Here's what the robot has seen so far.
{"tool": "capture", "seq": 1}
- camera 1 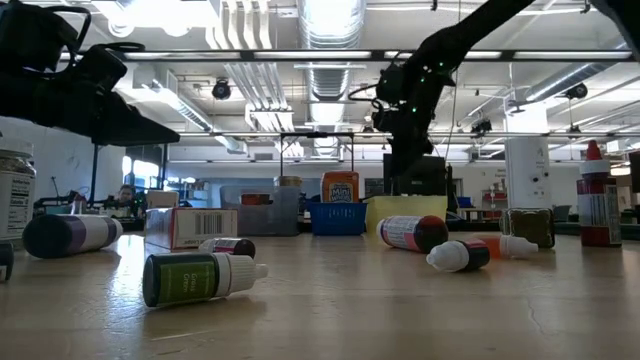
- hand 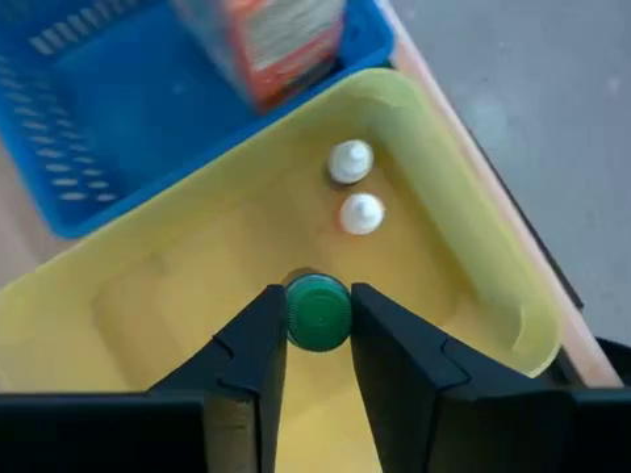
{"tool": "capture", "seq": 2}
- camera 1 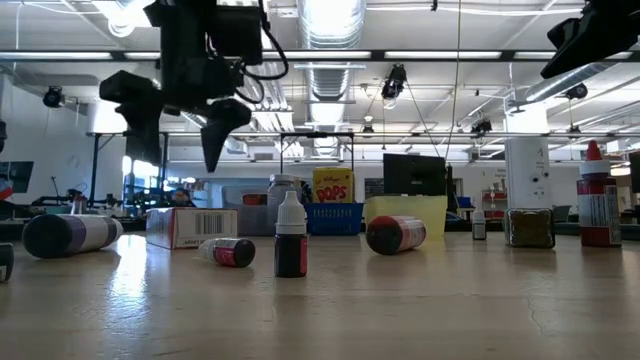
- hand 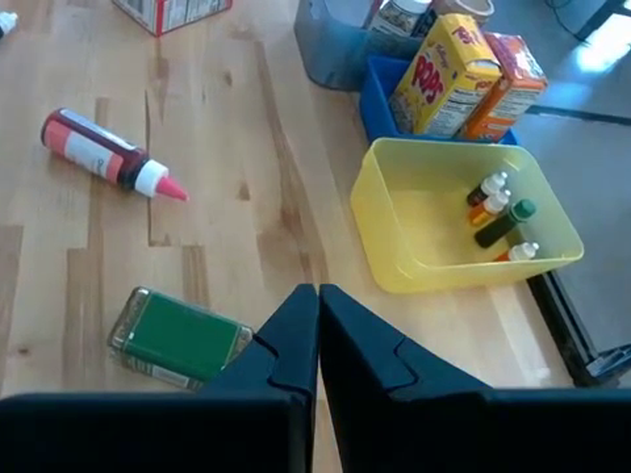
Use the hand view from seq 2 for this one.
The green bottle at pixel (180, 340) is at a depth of 25.6 centimetres.
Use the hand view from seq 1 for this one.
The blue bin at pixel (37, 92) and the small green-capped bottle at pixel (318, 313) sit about 18.0 centimetres from each other.
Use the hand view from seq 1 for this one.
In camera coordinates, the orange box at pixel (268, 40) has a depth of 12.5 centimetres.
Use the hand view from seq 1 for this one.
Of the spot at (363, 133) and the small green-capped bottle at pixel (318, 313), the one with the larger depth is the spot at (363, 133).
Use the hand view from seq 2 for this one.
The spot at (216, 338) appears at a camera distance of 26.5 centimetres.
